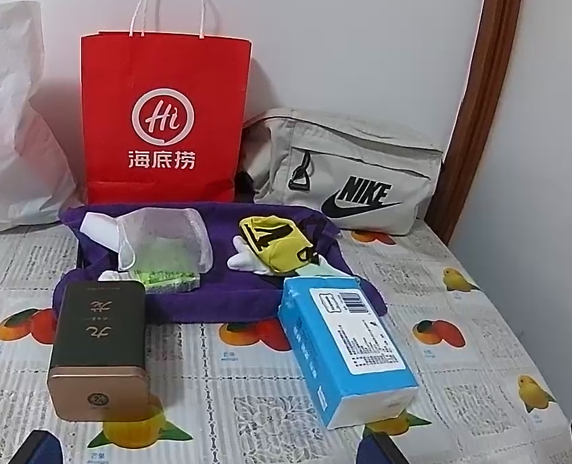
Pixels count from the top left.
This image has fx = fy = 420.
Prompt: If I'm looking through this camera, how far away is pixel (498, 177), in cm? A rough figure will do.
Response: About 78 cm from the camera.

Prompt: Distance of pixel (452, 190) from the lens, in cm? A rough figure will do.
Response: 88 cm or so.

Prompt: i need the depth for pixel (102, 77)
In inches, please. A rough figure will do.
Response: It's about 20 in away.

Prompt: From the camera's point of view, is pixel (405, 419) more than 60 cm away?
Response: no

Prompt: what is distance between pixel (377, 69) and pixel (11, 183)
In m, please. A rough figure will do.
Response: That's roughly 0.64 m.

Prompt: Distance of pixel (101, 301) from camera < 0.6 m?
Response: yes

